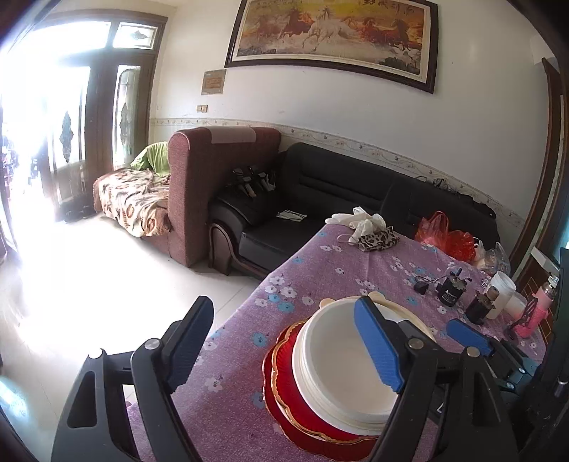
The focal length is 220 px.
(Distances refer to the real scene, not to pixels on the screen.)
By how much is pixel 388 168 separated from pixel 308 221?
0.786m

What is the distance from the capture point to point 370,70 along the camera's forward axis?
1215mm

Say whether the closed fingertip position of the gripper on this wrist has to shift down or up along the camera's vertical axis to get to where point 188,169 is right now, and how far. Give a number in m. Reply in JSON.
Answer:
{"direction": "up", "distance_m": 0.408}

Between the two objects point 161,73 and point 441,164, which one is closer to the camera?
point 441,164

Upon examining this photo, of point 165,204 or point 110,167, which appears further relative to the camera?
point 110,167

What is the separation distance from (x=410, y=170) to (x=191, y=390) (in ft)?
5.914

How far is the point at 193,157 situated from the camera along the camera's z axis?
40.62 inches

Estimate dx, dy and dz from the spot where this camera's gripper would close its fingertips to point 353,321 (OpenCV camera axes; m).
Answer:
(0.072, 0.050, 0.076)

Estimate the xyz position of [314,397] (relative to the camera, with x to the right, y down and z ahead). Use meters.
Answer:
(0.023, 0.118, 0.131)

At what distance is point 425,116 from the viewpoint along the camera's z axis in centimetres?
120.3

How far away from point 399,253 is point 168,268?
4.718 ft

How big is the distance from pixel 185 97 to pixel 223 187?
1.732m

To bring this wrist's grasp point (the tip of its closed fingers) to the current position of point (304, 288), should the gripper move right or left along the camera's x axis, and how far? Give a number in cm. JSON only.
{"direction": "right", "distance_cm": 3.6}

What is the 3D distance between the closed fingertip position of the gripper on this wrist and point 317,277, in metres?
0.290

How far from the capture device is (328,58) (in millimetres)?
1300

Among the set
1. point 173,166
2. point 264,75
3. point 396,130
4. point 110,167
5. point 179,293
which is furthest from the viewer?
point 110,167

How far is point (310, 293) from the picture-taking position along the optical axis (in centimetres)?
36.7

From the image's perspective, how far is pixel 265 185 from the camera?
1.455 m

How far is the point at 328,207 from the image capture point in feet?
4.853

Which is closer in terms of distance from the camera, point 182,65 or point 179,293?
point 179,293

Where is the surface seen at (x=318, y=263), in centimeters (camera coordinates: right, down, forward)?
(7.2, 5.1, 45.0)

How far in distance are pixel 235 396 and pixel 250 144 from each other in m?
1.463

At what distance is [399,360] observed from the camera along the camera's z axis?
0.204 ft

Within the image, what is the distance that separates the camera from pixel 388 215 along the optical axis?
1339 millimetres

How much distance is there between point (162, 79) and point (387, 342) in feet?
11.115

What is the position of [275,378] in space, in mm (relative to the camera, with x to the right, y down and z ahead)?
(-8, 132, 177)

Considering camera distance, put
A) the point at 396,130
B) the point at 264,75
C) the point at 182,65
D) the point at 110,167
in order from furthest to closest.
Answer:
the point at 110,167 > the point at 182,65 > the point at 264,75 > the point at 396,130
